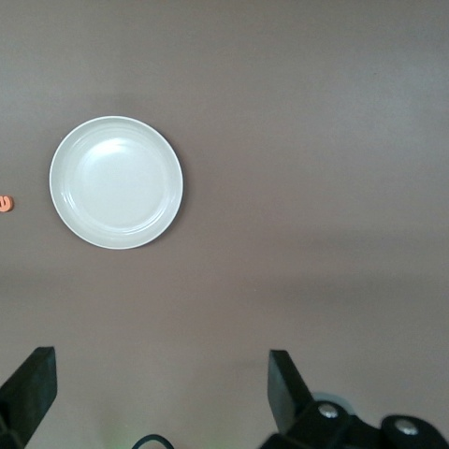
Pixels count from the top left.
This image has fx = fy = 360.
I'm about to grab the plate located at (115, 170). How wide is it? Somewhere near 19.9 cm.
